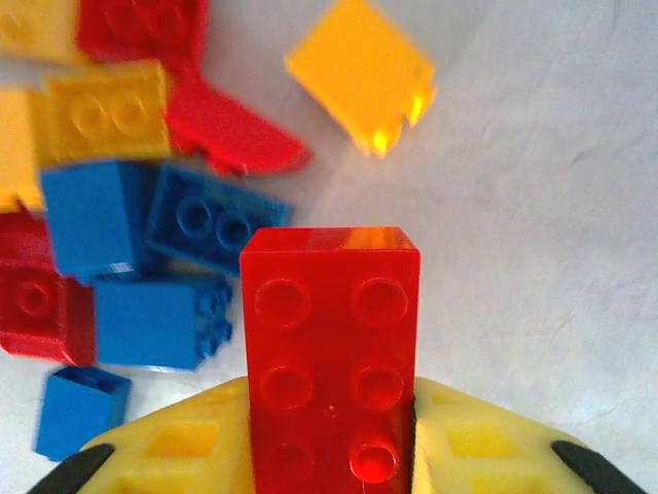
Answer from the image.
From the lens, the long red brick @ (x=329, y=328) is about 7.1 cm away.
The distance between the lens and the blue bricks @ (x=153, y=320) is 14.6 cm.
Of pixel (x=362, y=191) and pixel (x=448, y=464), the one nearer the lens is pixel (x=448, y=464).
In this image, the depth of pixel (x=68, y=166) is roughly 14.5 cm.
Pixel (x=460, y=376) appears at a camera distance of 16.5 cm.
